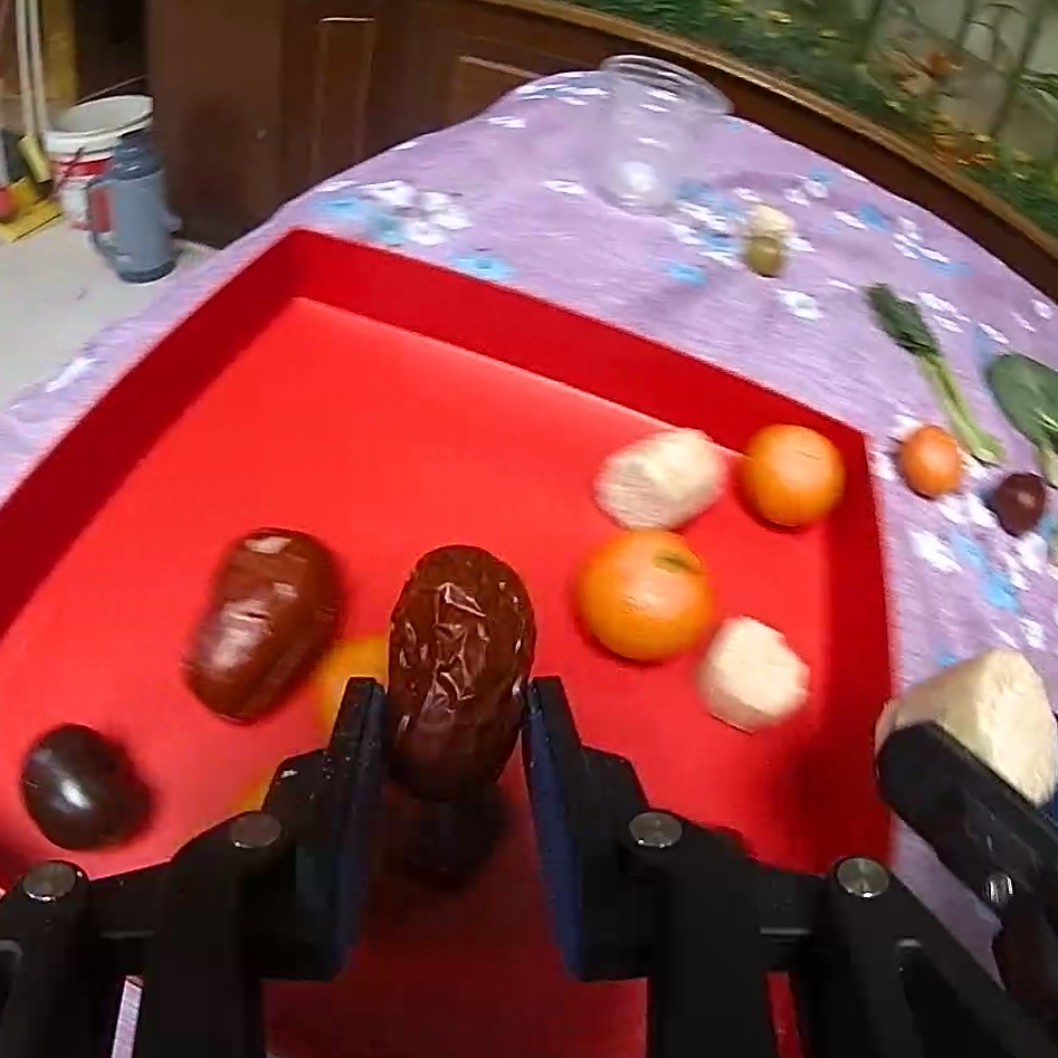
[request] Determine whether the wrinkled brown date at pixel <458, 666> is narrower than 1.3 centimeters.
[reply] no
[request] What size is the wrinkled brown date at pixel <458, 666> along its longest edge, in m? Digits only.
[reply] 0.045
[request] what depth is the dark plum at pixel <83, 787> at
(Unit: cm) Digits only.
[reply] 12.1
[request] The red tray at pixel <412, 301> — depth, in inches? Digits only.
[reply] 10.0
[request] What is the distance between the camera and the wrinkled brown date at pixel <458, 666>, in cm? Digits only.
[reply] 11.0
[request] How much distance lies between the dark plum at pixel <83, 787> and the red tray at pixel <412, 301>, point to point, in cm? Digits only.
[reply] 20.2
